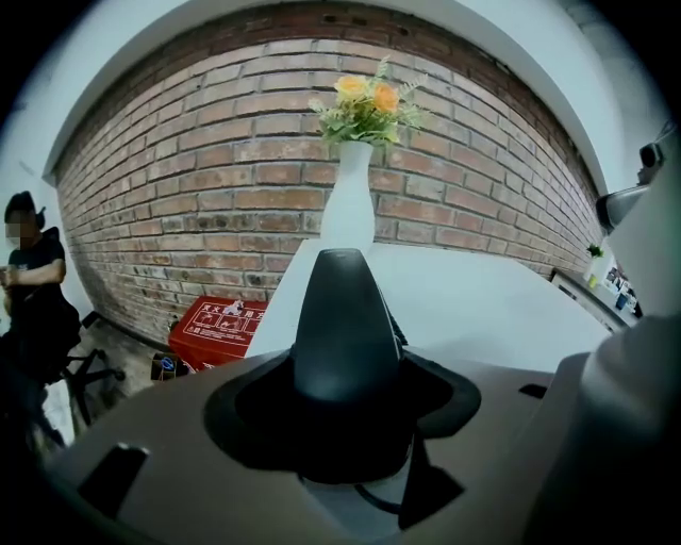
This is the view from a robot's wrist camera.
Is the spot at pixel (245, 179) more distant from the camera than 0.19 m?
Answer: yes
